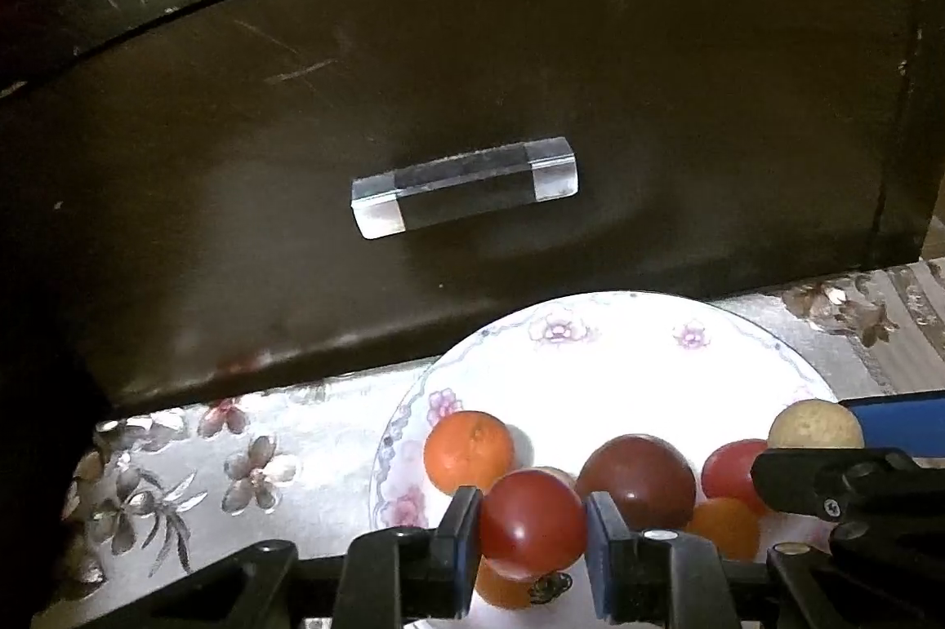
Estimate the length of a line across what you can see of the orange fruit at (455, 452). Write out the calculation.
Real size ≈ 3.4 cm
Opposite edges: (423, 456), (514, 447)
Size in pixels = √((514 − 423)² + (456 − 447)²) = 91 px
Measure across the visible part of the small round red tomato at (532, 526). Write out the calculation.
Real size ≈ 2.6 cm
Opposite edges: (526, 469), (538, 576)
Size in pixels = √((538 − 526)² + (576 − 469)²) = 108 px
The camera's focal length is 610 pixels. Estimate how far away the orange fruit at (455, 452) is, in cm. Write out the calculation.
Distance from the camera = focal length × real size / size in pixels = 610 × 3.4 / 91 = 22.8 cm
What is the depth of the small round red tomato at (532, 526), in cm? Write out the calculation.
Distance from the camera = focal length × real size / size in pixels = 610 × 2.6 / 108 = 14.7 cm
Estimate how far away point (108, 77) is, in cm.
17.3
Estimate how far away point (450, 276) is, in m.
0.278
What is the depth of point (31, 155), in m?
0.181
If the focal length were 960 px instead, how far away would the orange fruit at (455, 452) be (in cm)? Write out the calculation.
Distance from the camera = focal length × real size / size in pixels = 960 × 3.4 / 91 = 35.9 cm
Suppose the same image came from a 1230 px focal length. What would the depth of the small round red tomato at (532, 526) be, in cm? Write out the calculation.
Distance from the camera = focal length × real size / size in pixels = 1230 × 2.6 / 108 = 29.6 cm
